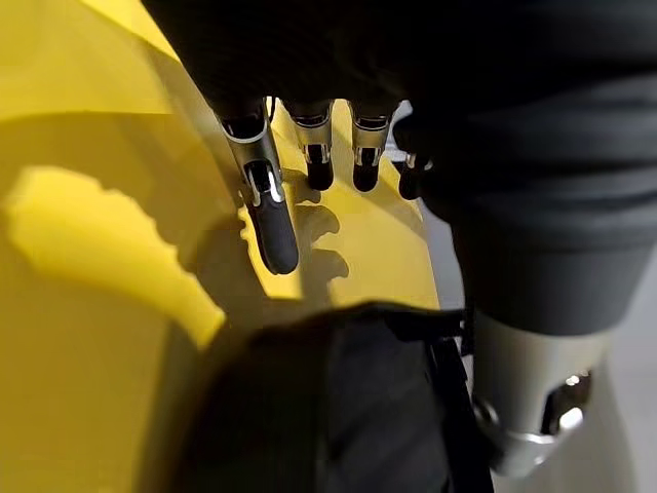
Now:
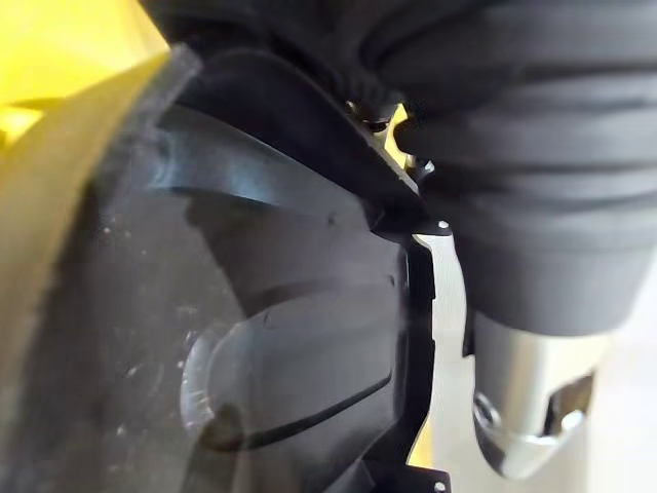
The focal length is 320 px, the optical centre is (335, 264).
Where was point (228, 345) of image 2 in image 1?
out of view
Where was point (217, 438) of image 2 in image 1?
out of view
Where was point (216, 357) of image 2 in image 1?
out of view
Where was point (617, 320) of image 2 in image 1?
on the gripper
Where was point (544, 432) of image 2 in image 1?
on the gripper
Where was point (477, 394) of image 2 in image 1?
on the gripper
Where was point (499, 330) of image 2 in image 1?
on the gripper
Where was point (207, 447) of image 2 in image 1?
out of view
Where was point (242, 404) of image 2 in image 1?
out of view
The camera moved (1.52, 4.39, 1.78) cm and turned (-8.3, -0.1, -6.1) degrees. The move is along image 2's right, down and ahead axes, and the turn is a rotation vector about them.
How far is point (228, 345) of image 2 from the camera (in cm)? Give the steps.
Same point in image 1: out of view, so can't triangulate
Depth by eye ≈ 10.5 cm
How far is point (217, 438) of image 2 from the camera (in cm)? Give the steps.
Same point in image 1: out of view, so can't triangulate
Depth by eye ≈ 10.0 cm
